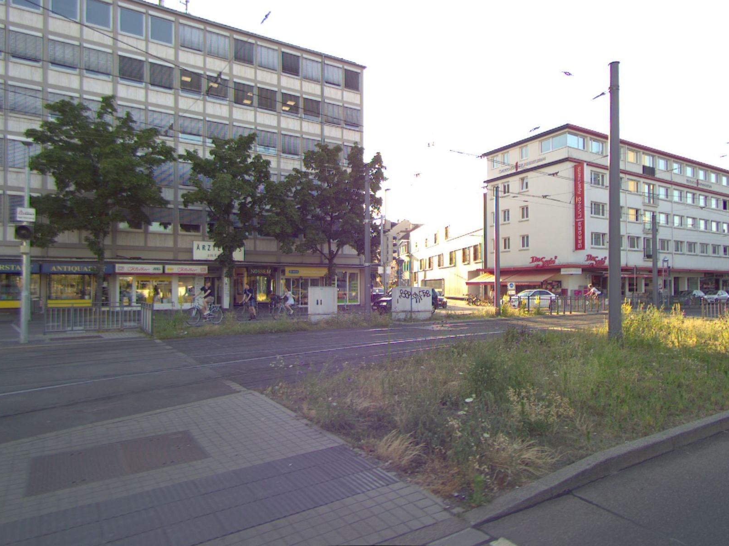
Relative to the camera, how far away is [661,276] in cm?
4206

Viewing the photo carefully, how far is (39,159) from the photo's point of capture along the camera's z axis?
2463 centimetres

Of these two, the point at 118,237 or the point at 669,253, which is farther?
the point at 669,253

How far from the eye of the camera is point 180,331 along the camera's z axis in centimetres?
1450

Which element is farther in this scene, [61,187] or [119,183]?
[61,187]

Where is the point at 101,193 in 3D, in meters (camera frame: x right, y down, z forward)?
(-14.10, -4.08, 24.63)

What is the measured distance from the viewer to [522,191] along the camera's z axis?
44.5 m

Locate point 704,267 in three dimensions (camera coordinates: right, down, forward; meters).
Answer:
(40.60, -0.64, 52.13)

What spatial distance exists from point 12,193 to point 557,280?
40.7 meters

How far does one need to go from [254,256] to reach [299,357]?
2505 centimetres

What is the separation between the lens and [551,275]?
41.6 metres

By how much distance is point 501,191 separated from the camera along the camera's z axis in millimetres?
47476

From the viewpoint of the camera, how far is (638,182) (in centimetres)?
4625

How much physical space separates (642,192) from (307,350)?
4883cm

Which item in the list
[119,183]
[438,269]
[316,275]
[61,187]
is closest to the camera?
[119,183]

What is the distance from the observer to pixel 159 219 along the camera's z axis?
3709 cm

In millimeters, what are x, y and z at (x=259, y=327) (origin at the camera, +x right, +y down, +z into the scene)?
(-3454, 1724, 14838)

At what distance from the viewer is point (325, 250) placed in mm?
36448

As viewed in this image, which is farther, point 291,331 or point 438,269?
point 438,269

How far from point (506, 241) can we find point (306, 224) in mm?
25398

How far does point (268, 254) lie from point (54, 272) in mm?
13277

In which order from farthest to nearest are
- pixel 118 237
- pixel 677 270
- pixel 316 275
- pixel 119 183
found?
1. pixel 677 270
2. pixel 316 275
3. pixel 118 237
4. pixel 119 183

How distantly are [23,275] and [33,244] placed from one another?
1.94 metres
